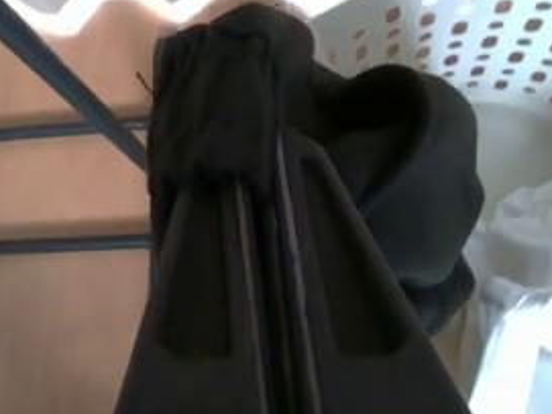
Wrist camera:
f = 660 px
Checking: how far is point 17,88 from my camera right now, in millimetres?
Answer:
954 millimetres
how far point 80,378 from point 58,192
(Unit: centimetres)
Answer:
25.6 centimetres
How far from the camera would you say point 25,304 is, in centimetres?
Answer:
87.4 centimetres
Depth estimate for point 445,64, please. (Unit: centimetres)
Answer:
73.1 centimetres
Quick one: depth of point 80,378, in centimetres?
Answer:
84.4 centimetres
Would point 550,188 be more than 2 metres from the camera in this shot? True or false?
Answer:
false
